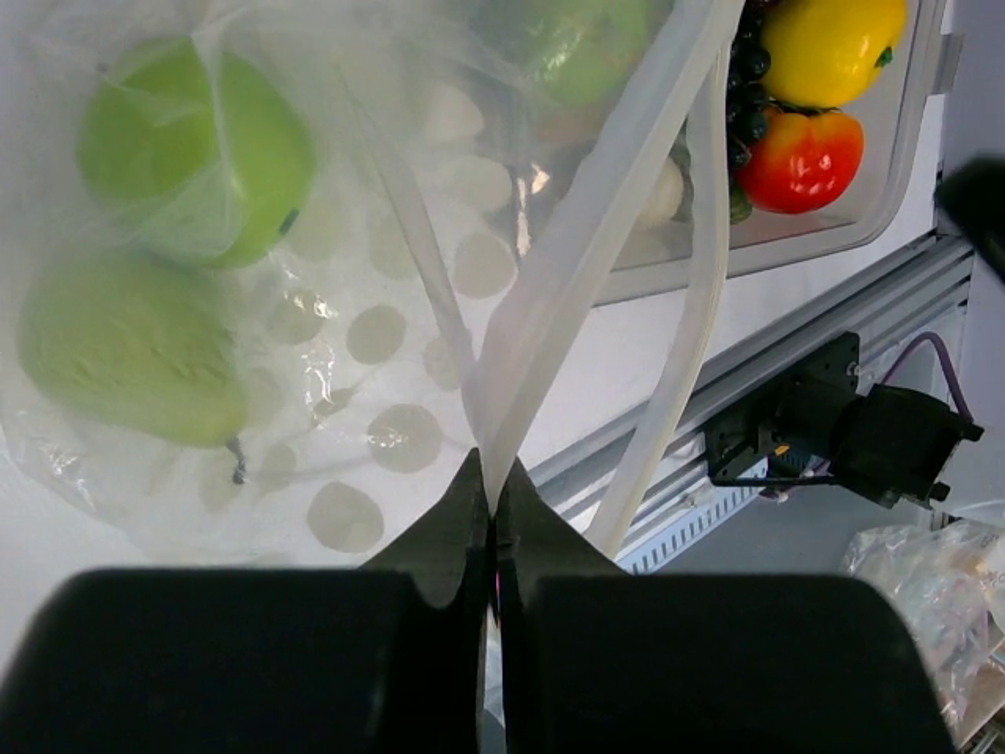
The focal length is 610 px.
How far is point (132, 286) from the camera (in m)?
0.28
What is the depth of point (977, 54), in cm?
53.6
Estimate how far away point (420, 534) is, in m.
0.09
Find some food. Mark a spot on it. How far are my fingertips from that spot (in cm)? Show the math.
Where the fingertips would meet: pixel (497, 462), depth ≈ 14.9 cm
Food: pixel (211, 181), depth ≈ 27.3 cm
Forward = object depth − fingertip depth = 27.3 − 14.9 = 12.4 cm
Right of the fingertips ≈ -13.0 cm
Down from the fingertips ≈ -11.0 cm
Straight-line distance = √(forward² + right² + down²) = √(12.4² + (-13.0)² + (-11.0)²) = 21.1 cm
